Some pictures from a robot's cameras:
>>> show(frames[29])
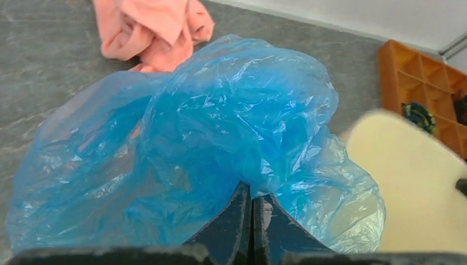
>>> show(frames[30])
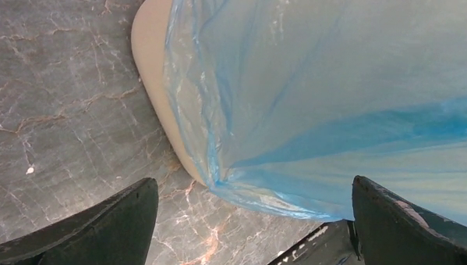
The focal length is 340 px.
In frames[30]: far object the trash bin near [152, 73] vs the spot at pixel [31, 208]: the trash bin near [152, 73]
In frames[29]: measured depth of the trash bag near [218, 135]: 14.7 centimeters
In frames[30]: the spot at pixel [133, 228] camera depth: 12.1 centimeters
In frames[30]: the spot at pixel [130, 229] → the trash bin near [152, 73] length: 17.4 centimeters
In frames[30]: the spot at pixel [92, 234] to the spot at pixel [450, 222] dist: 9.8 centimeters
